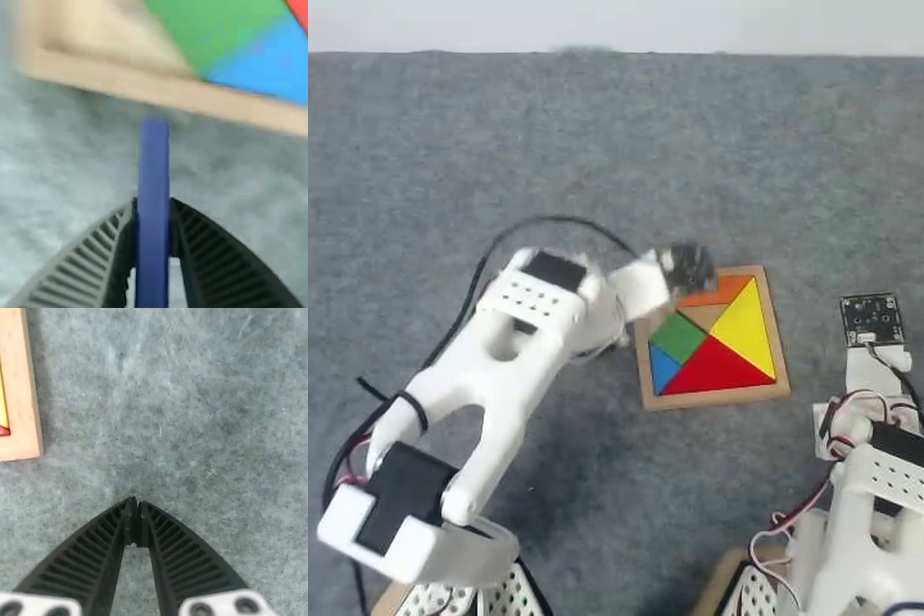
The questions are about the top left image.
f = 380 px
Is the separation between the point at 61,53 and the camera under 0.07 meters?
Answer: No
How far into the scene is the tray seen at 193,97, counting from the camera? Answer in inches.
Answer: Roughly 5.4 inches.
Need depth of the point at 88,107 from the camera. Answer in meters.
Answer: The depth is 0.155 meters.
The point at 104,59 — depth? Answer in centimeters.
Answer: I'd estimate 14.7 centimeters.
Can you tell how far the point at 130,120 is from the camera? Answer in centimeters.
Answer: It's roughly 15.3 centimeters from the lens.
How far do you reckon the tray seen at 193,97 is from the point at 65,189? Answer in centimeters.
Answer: ~7.1 centimeters
